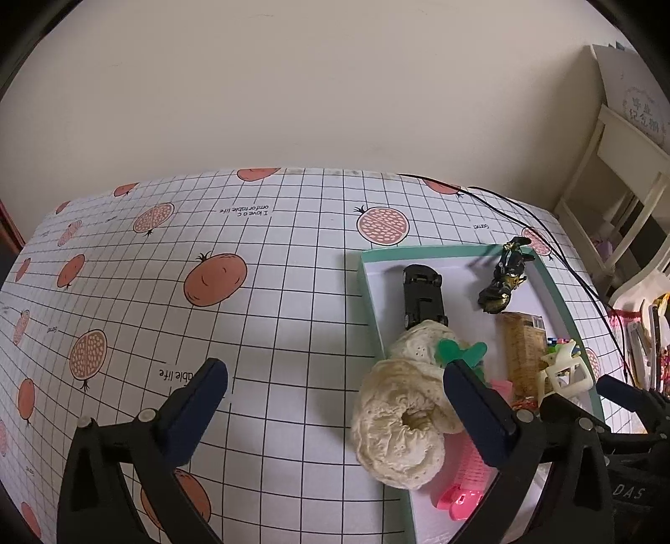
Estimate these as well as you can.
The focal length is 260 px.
Query: Tell me how far into the scene the point at x=161, y=347 sits, measured from the camera.
Result: 19.2 cm
Query: Distance of the point at x=380, y=379 from the lens?
Result: 13.8 cm
Query: Has the point at x=266, y=265 got more than 10 cm of space between it and the camera? Answer yes or no.
Result: Yes
